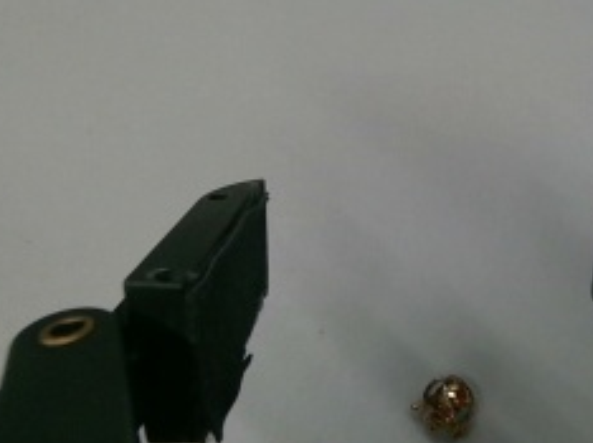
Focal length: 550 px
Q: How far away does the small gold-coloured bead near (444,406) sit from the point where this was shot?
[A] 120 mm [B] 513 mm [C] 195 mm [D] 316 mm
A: A
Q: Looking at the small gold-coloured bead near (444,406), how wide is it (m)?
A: 0.013 m
